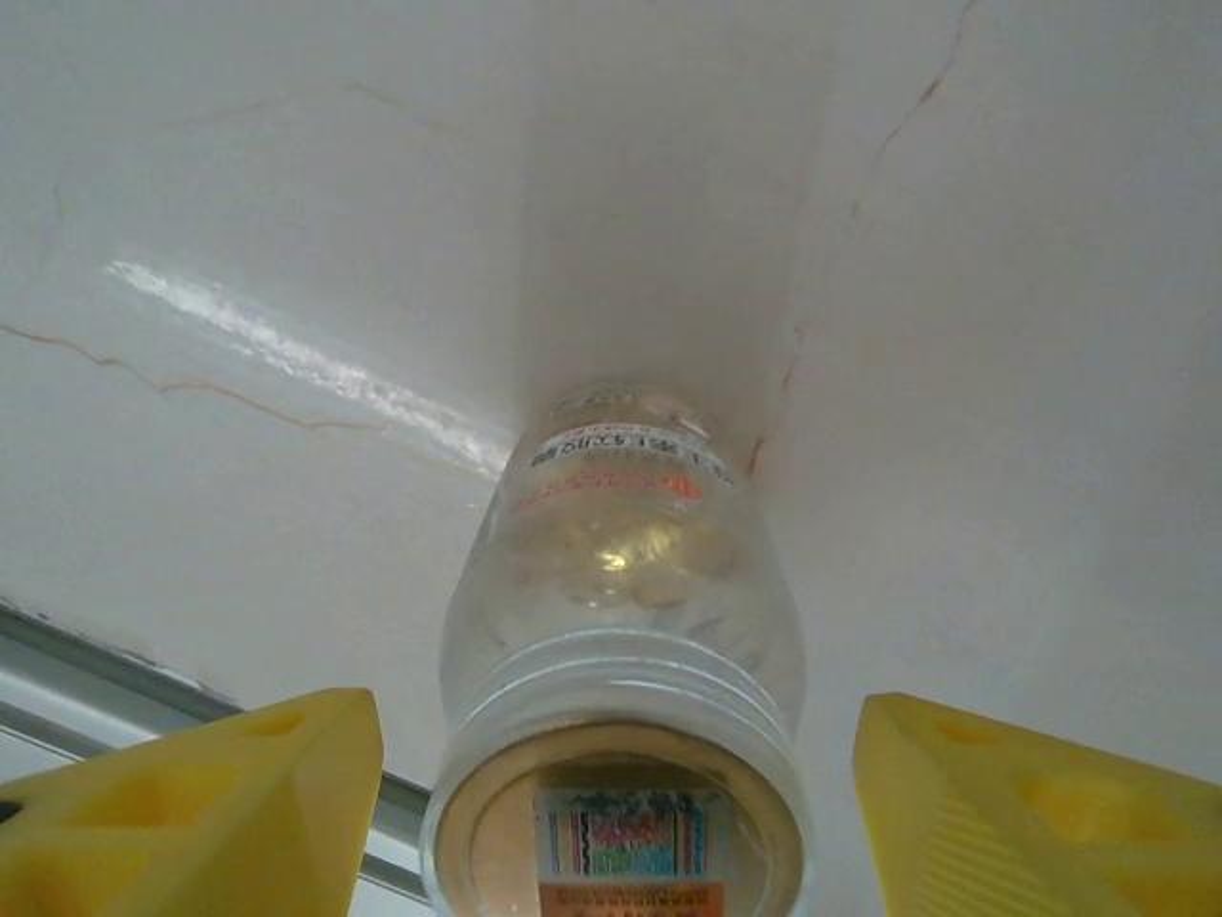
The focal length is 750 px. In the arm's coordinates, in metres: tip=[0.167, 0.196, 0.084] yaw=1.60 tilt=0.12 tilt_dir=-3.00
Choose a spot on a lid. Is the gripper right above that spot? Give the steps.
Lid: pixel (600, 820)
Spot straight below the gripper: (618, 726)
Error right in the picture ≈ -0.002 m
Error up in the picture ≈ 0.002 m
Picture right, in the arm's axes = (cos(yaw), sin(yaw)) = (cos(1.60), sin(1.60)) = (-0.029, 1.000)
Picture up, in the arm's axes = (-sin(yaw), cos(yaw)) = (-1.000, -0.029)
Move = error right × picture right + error up × picture up = -0.002 × (-0.029, 1.000) + 0.002 × (-1.000, -0.029) = (-0.002, -0.002) m
Goal = tip + move = (0.167, 0.196) + (-0.002, -0.002) = (0.165, 0.194) m
Distance to move = √((-0.002)² + (-0.002)²) = 0.003 m
Lined up (within 0.02 m)? 0.003 < 0.02, so yes
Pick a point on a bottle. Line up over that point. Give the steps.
Bottle: pixel (625, 658)
Spot straight below the gripper: (618, 726)
Error right in the picture ≈ 0.000 m
Error up in the picture ≈ 0.016 m
Picture right, in the arm's axes = (cos(yaw), sin(yaw)) = (cos(1.60), sin(1.60)) = (-0.029, 1.000)
Picture up, in the arm's axes = (-sin(yaw), cos(yaw)) = (-1.000, -0.029)
Move = error right × picture right + error up × picture up = 0.000 × (-0.029, 1.000) + 0.016 × (-1.000, -0.029) = (-0.016, 0.000) m
Goal = tip + move = (0.167, 0.196) + (-0.016, 0.000) = (0.151, 0.196) m
Distance to move = √((-0.016)² + 0.000²) = 0.016 m
Lined up before moving (within 0.02 m)? 0.016 < 0.02, so yes
